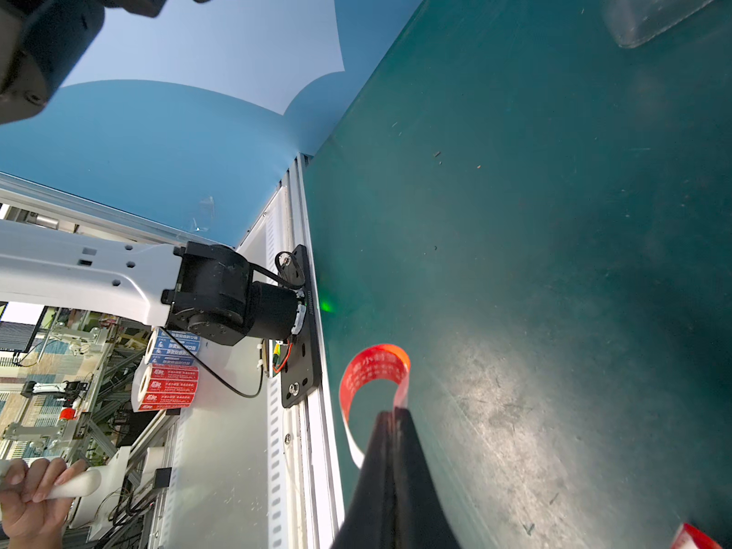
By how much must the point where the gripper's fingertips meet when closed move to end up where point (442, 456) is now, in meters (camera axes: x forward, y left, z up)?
(0.124, -0.047, -0.074)

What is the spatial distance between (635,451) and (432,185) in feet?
0.761

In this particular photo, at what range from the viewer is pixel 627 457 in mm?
146

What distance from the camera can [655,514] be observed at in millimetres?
135

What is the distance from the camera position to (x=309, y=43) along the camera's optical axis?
0.457 meters

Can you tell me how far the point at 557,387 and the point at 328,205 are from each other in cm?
35.7

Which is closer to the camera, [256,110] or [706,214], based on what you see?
[706,214]

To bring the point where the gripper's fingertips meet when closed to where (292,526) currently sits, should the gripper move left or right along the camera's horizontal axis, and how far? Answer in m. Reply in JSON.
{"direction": "left", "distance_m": 0.080}

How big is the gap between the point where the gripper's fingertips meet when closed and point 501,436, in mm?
134

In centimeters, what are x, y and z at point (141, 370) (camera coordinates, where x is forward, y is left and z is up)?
(71.7, 48.4, -19.1)

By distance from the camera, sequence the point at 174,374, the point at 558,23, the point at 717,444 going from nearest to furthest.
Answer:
the point at 717,444, the point at 558,23, the point at 174,374

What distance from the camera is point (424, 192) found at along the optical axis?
0.994 feet

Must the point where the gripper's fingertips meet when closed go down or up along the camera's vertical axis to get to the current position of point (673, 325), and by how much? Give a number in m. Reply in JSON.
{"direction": "up", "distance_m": 0.022}

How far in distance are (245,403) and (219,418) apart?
0.101m

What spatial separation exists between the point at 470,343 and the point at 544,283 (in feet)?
0.211

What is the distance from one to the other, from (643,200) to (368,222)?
0.256 m

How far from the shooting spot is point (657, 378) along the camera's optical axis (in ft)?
0.470

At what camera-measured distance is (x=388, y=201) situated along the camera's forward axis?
0.344 meters

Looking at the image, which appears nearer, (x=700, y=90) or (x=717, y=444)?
(x=717, y=444)

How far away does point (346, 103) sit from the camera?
530 mm

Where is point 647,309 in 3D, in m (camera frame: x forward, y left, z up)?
(0.152, -0.147, -0.017)

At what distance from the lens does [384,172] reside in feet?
1.193

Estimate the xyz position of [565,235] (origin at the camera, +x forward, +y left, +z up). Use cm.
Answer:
(19.1, -13.0, 2.4)

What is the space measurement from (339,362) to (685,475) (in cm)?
26.9

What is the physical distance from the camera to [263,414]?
43.6 centimetres

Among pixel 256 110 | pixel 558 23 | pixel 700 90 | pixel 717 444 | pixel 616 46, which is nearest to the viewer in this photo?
pixel 717 444

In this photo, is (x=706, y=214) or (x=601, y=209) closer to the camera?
(x=706, y=214)
